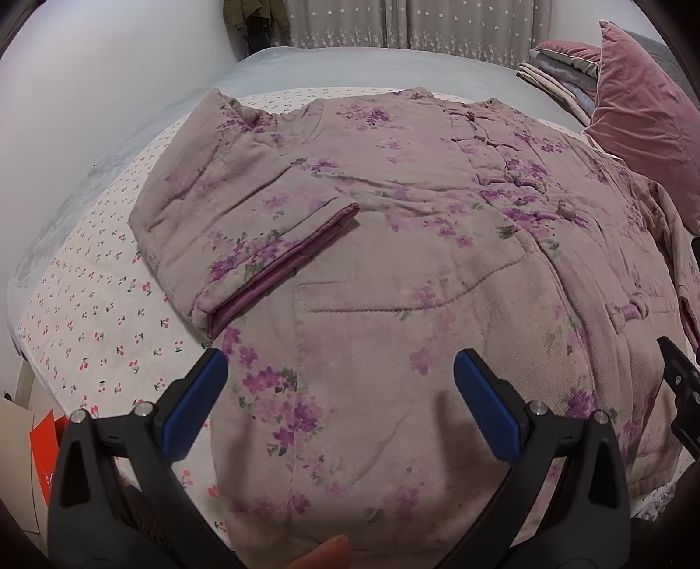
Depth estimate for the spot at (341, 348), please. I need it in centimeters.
16.8 centimeters
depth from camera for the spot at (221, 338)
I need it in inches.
7.0 inches
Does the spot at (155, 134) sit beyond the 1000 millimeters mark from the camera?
no
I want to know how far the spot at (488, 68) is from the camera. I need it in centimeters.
76.6 centimeters
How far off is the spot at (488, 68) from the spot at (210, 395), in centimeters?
136.6 centimeters
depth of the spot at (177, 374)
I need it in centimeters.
17.2 centimeters
